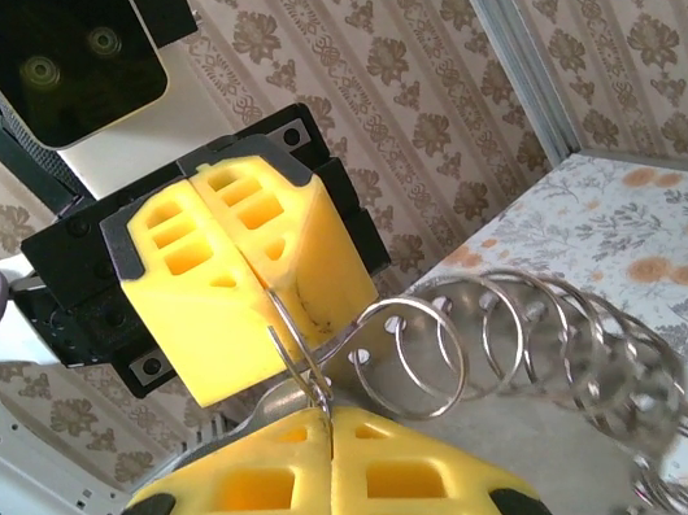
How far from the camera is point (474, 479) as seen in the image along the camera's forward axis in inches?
2.63

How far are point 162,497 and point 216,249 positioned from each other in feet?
0.181

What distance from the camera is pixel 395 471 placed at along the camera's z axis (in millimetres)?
72

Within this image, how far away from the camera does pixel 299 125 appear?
0.579 feet

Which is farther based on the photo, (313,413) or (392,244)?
(392,244)

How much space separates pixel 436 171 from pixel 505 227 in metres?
0.143

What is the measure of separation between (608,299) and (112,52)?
562mm

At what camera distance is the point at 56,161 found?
214 mm

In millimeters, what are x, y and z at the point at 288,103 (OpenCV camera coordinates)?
(-80, -223, 722)

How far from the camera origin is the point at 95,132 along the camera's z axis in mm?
143

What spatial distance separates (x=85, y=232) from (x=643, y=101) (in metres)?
0.739

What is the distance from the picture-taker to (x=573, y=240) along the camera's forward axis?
66.4cm

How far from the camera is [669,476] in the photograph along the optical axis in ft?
1.316

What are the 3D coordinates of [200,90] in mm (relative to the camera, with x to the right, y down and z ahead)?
(-46, -54, 159)

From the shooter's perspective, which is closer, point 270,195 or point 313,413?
point 313,413

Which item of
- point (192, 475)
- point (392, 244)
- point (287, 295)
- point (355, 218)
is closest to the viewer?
point (192, 475)

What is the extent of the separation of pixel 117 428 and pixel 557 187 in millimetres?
777

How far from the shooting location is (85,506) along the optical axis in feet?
1.460

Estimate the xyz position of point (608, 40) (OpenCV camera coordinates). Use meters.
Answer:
(0.342, -0.280, 0.653)

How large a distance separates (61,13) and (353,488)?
13.1cm

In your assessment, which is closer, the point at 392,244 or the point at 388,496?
the point at 388,496

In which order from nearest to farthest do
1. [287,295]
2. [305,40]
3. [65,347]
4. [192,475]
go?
[192,475]
[287,295]
[65,347]
[305,40]

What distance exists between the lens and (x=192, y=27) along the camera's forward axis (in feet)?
0.497
